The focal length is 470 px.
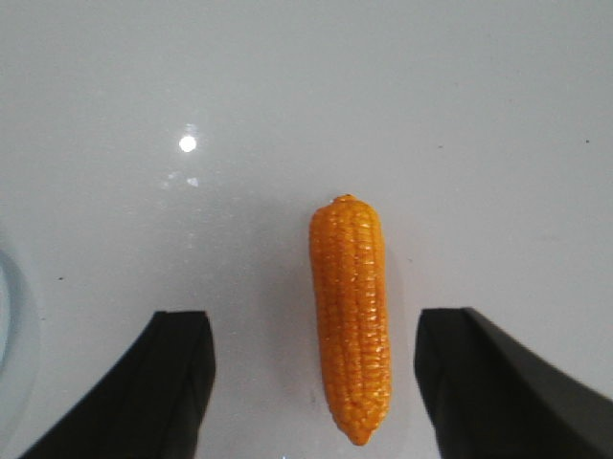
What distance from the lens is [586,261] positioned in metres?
0.303

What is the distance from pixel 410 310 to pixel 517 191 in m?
0.110

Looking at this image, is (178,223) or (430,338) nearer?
(430,338)

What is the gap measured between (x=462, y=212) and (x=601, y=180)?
3.82 inches

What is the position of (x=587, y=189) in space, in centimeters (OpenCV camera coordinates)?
(19.0, -1.9, 31.9)

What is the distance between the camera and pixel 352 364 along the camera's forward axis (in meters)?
0.251

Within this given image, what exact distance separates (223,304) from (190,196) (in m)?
0.080

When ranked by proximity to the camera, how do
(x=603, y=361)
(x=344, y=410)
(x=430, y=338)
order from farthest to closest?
(x=603, y=361) → (x=344, y=410) → (x=430, y=338)

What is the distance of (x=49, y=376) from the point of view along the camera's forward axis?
11.64 inches

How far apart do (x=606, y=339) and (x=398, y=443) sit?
141 millimetres

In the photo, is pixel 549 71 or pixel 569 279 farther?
pixel 549 71

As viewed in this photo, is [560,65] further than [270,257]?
Yes

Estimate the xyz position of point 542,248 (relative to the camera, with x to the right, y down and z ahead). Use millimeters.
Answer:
(155, 19, 307)

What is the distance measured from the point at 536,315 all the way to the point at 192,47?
0.311 metres

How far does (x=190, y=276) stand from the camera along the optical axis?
31.1cm

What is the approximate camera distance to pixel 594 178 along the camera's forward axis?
12.63 inches

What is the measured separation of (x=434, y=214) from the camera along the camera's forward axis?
31.7 centimetres

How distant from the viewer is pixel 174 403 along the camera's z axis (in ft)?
0.270

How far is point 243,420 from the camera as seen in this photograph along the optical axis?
0.283 m

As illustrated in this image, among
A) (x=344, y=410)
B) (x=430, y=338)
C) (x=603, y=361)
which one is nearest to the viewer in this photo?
(x=430, y=338)

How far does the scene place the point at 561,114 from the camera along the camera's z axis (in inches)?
13.26

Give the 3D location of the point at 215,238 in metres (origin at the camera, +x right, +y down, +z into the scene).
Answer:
(-0.060, 0.014, 0.319)

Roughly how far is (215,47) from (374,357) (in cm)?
26.0
